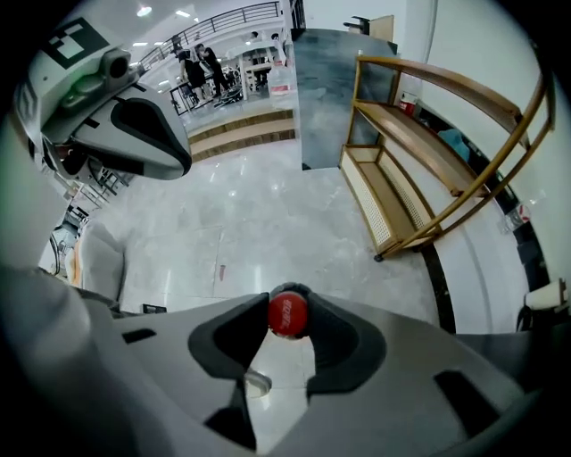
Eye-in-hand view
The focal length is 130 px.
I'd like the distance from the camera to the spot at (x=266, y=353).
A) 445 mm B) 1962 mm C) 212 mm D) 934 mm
A) 445 mm
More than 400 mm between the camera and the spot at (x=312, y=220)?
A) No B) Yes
B) Yes
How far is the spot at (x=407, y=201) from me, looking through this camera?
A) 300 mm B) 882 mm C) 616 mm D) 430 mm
C) 616 mm
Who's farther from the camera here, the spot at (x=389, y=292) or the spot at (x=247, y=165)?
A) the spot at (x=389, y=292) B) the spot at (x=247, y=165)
B) the spot at (x=247, y=165)
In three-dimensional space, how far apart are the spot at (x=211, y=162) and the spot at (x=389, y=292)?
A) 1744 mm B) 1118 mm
A) 1744 mm
